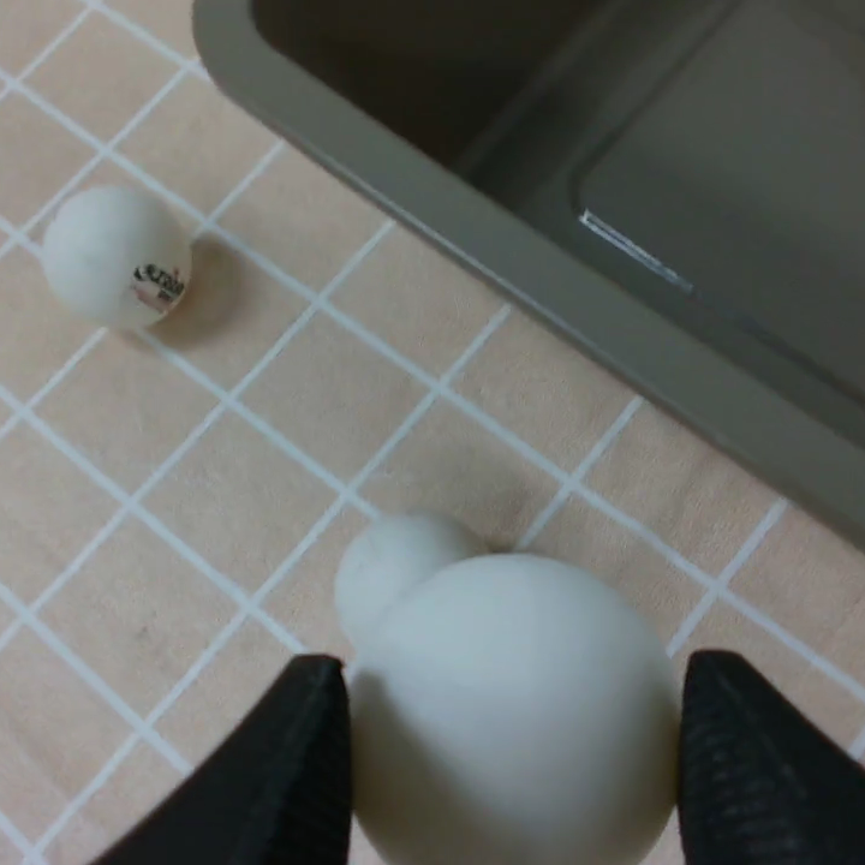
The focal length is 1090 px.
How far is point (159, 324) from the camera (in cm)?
33.1
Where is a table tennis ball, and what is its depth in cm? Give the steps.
Location: (114, 242)
Opposite edges: (42, 257), (190, 257)
Span in the image = 190 − 42 = 148 px
Physical span ≈ 4.0 cm
Depth = focal length × physical span / span in the image = 1090 × 4.0 / 148 = 29.5 cm
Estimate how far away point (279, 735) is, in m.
0.10
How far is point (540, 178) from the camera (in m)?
0.33
